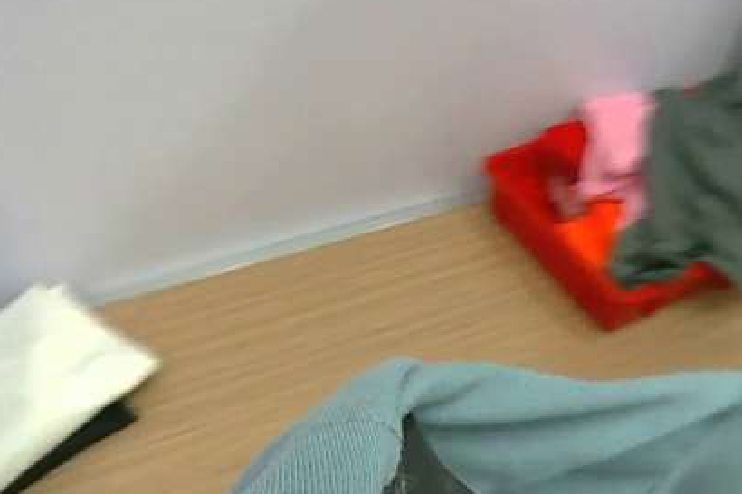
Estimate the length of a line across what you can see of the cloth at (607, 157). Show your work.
Actual span ~ 7.2 cm
Opposite edges: (584, 155), (640, 160)
Span in pixels = sqrt((640 - 584)**2 + (160 - 155)**2) = 56 px
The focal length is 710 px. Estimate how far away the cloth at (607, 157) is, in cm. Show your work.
Distance = focal length * actual span / span in pixels = 710 * 7.2 / 56 = 91.3 cm
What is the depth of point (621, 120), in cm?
93.4
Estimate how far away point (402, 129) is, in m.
0.901
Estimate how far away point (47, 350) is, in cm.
75.0
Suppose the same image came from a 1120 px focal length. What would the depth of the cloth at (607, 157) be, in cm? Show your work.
Distance = focal length * actual span / span in pixels = 1120 * 7.2 / 56 = 144.0 cm
